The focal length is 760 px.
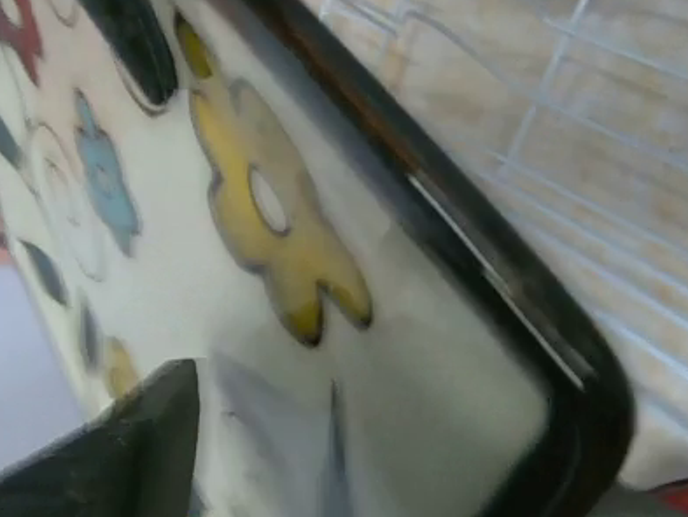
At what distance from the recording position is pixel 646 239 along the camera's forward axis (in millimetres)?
330

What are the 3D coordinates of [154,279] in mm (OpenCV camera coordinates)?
(-41, 5, 163)

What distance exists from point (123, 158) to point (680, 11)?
26.7cm

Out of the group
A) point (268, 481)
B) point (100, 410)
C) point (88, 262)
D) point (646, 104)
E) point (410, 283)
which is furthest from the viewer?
point (646, 104)

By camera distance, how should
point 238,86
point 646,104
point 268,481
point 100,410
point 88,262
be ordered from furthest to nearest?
point 646,104, point 100,410, point 88,262, point 268,481, point 238,86

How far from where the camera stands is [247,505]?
0.15 metres

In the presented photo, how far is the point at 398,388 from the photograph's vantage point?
0.271ft

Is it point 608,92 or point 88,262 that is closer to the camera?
point 88,262

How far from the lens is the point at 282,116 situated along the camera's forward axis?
3.45 inches

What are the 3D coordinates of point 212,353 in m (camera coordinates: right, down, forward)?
(-0.025, 0.018, 0.142)

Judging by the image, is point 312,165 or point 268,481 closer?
point 312,165

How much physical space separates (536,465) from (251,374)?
6.9cm

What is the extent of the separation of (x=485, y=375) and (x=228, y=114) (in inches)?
2.08

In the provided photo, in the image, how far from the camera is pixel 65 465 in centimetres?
8.9

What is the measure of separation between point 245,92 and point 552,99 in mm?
302

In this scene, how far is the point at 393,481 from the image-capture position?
9.0 cm

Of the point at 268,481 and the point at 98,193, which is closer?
the point at 268,481

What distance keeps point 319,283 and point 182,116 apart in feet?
0.14

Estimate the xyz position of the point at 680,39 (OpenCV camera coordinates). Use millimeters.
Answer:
(141, -92, 326)

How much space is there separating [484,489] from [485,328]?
0.72 inches

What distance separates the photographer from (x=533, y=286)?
0.204 feet

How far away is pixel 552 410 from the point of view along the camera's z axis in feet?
0.20

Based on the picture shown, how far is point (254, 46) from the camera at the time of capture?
8.7cm
